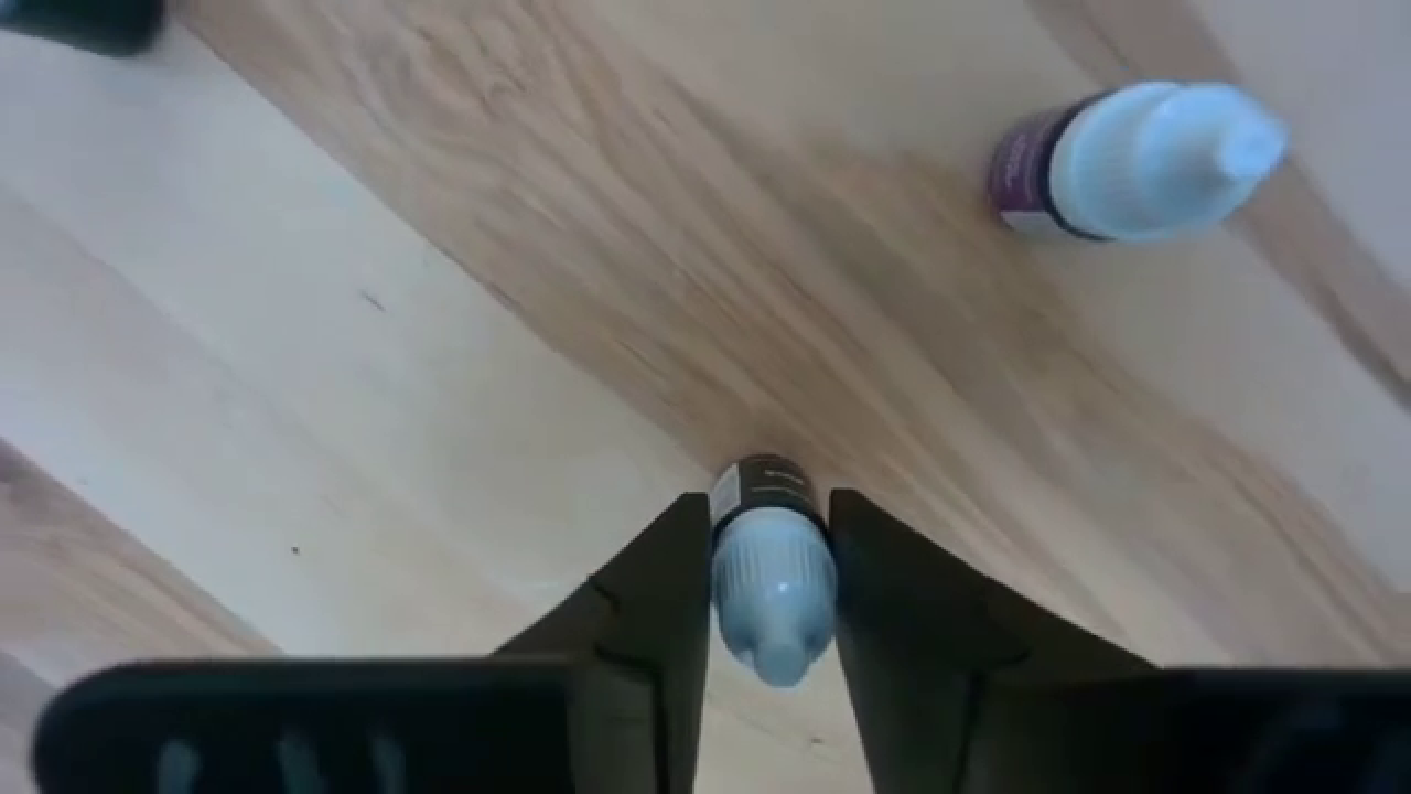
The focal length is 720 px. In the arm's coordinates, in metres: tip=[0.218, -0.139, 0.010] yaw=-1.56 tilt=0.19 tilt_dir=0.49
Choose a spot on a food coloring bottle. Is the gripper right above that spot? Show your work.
Food coloring bottle: at (770, 578)
Going straight down, the gripper lands at: (777, 528)
Gap right in the picture ≈ 0.000 m
Gap up in the picture ≈ 0.001 m
Picture right, in the arm's axes = (cos(yaw), sin(yaw)) = (cos(-1.56), sin(-1.56)) = (0.011, -1.000)
Picture up, in the arm's axes = (-sin(yaw), cos(yaw)) = (1.000, 0.011)
Move = gap right · picture right + gap up · picture up = 0.000 · (0.011, -1.000) + 0.001 · (1.000, 0.011) = (0.001, 0.000) m
Target = tip + move = (0.218, -0.139) + (0.001, 0.000) = (0.219, -0.139) m
Length of the move = √(0.001² + 0.000²) = 0.001 m
Lined up (within 0.02 m)? 0.001 < 0.02, so yes
